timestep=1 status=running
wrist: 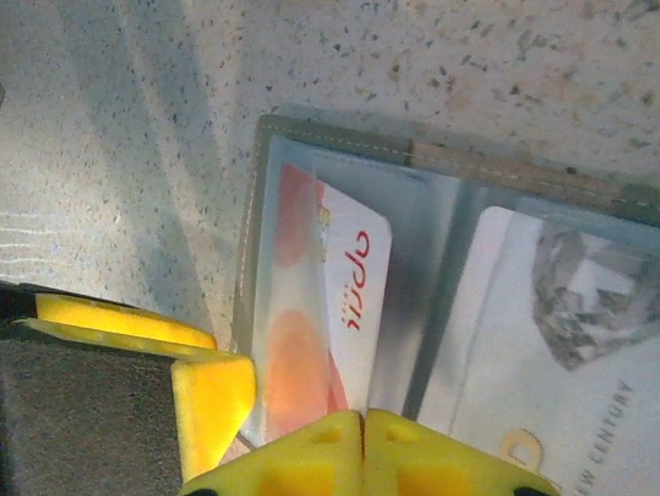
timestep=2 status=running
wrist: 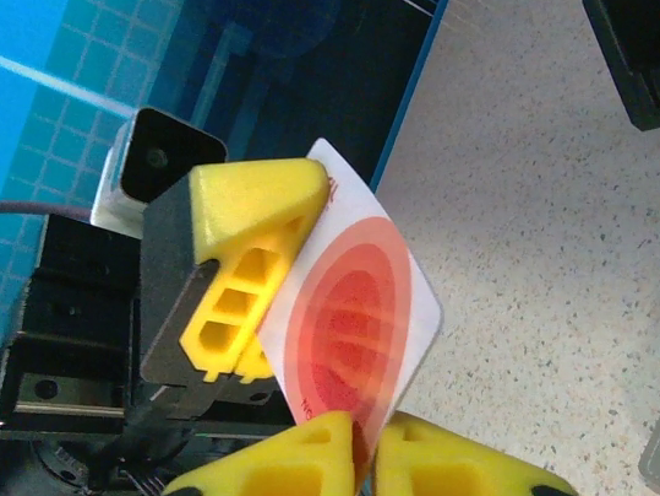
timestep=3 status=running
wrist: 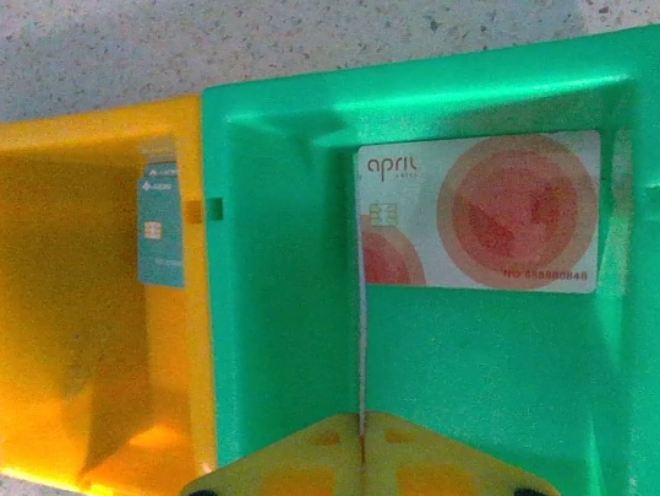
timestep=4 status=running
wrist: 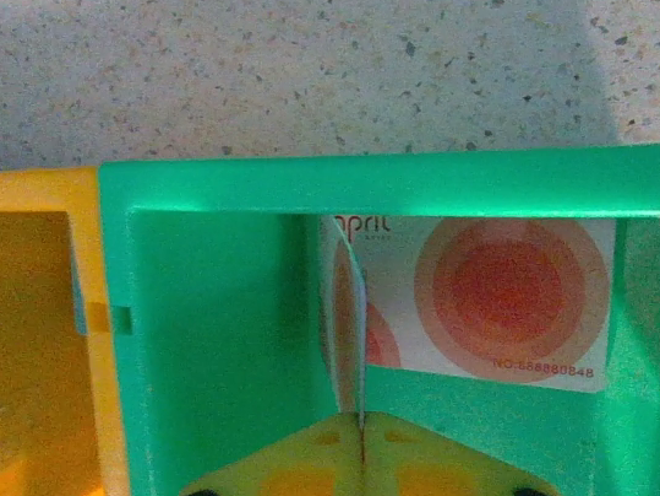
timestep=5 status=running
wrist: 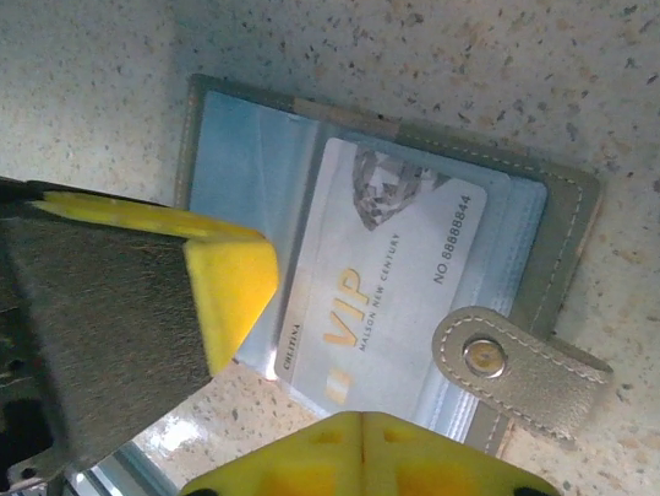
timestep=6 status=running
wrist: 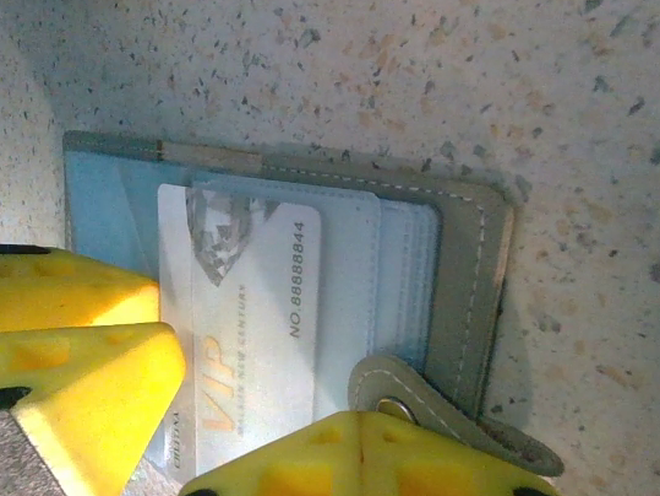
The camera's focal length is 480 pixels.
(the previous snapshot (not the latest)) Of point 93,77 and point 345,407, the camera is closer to point 345,407.
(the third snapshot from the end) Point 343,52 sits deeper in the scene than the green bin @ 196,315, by 0.040 meters.
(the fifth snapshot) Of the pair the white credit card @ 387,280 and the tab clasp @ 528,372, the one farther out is the white credit card.
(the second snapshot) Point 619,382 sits 0.212 meters from the camera.
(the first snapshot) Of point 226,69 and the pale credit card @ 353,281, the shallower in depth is the pale credit card @ 353,281.
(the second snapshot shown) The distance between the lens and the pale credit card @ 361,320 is 0.098 meters.
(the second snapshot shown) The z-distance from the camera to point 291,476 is 0.071 meters.
